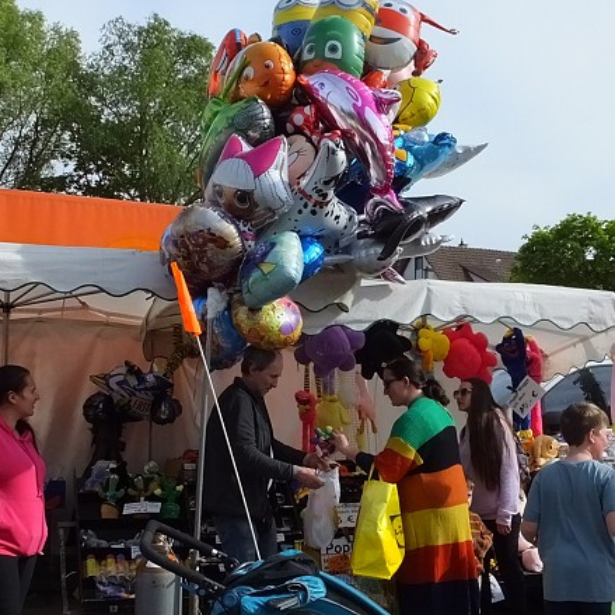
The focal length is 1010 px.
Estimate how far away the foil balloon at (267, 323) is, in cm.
548.8
